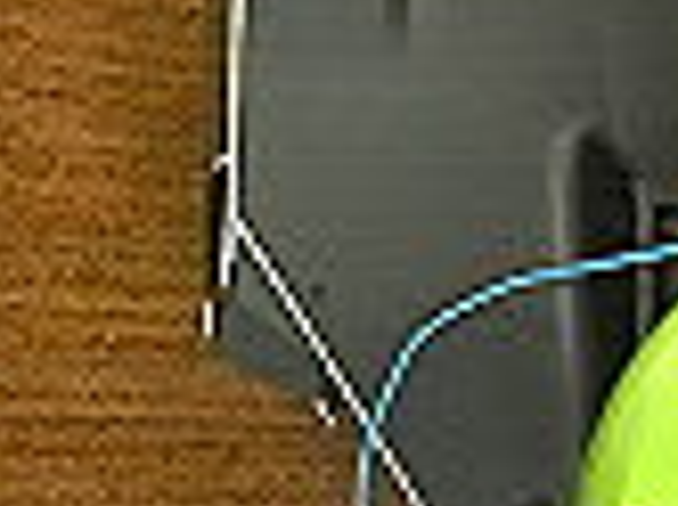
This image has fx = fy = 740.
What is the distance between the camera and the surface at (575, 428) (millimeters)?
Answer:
404 mm
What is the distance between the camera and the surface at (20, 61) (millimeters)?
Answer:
635 mm
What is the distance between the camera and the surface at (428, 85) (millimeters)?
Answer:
434 mm
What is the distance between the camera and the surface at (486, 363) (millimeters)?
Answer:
407 mm
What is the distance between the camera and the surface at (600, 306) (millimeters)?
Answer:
403 mm
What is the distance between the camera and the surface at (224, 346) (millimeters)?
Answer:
507 mm
